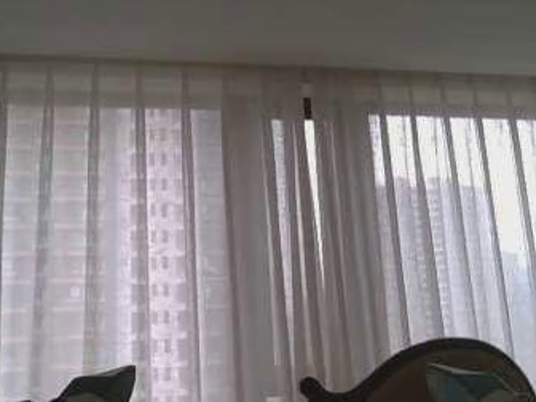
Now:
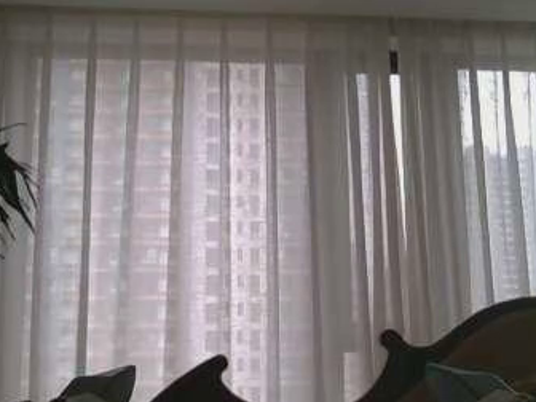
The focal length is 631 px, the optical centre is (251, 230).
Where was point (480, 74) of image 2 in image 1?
[390, 119]
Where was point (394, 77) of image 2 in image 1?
[308, 122]
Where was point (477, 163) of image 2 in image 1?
[390, 205]
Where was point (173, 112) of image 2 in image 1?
[88, 154]
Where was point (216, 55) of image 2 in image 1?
[131, 101]
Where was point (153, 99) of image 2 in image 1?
[68, 146]
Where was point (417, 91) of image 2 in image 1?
[330, 136]
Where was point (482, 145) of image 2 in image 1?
[394, 188]
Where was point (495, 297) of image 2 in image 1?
[411, 339]
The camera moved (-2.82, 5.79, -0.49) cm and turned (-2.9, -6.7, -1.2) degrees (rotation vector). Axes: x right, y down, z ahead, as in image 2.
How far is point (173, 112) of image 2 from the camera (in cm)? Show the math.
Match in image 1: (88, 154)
Lens distortion: small
With the camera's turn undone = (88, 154) rotated by (2.9, 6.7, 1.2) degrees = (166, 121)
Shift in y = 121 - 112 = 9 px, too small to triangulate
Depth ~ 264.7 cm
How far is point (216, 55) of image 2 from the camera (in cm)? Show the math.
Match in image 1: (131, 101)
Lens distortion: small
With the camera's turn undone = (131, 101) rotated by (2.9, 6.7, 1.2) degrees = (208, 68)
Shift in y = 68 - 55 = 13 px
Pixels from centre = 68 - 230 = -162 px
Depth = (focal length * move down - pixels from centre * move ahead) / shift = (631 * 5.79 - (-162) * (-0.49)) / 13 = (3653.49 - 79.38) / 13 = 3574.11 / 13 = 274.9 cm
